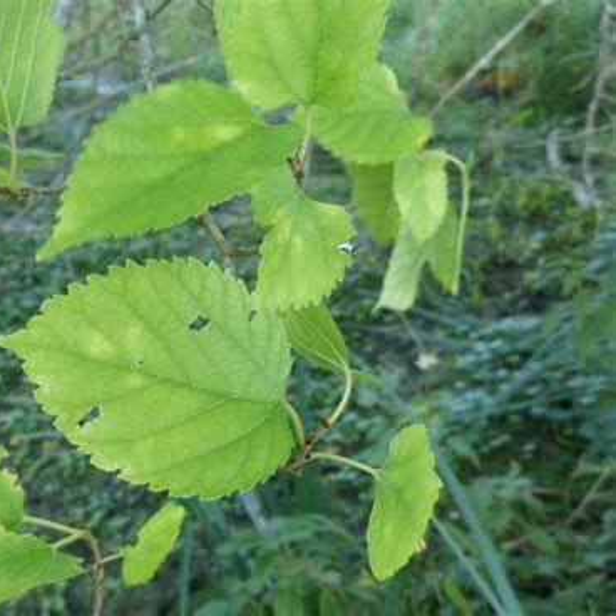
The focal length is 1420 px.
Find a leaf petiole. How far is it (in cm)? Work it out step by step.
Pixel: (462, 213)
Endpoints: (456, 293), (461, 161)
Apparent span = sqrt((461 - 456)^2 + (293 - 161)^2) = 132 px
Real span ≈ 5.4 cm
Depth = focal length * real span / apparent span = 1420 * 5.4 / 132 = 58.1 cm
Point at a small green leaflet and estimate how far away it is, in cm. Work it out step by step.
Pixel: (166, 377)
Endpoints: (35, 317), (290, 437)
Apparent span = sqrt((290 - 35)^2 + (437 - 317)^2) = 282 px
Real span ≈ 8.3 cm
Depth = focal length * real span / apparent span = 1420 * 8.3 / 282 = 41.8 cm
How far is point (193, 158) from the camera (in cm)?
39.1
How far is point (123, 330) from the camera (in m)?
0.42
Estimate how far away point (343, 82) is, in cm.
41.9
